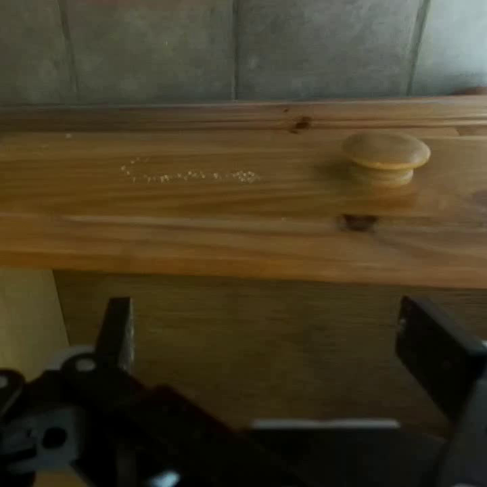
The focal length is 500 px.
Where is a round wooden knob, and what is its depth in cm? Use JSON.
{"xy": [385, 153], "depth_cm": 25.8}
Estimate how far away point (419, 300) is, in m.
0.150
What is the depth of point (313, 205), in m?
0.254
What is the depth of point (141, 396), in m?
0.097
